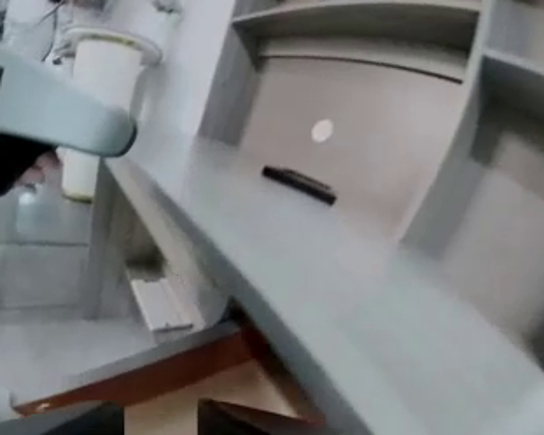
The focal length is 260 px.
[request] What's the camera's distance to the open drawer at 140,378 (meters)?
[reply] 0.145 meters from the camera.
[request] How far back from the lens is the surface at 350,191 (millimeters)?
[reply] The camera is 590 millimeters from the surface at 350,191.
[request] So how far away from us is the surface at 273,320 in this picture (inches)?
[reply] Its depth is about 3.7 inches.
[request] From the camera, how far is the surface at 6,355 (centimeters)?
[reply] It's about 43.6 centimeters away.
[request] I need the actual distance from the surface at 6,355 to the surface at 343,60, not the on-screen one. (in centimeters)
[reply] Roughly 120.2 centimeters.
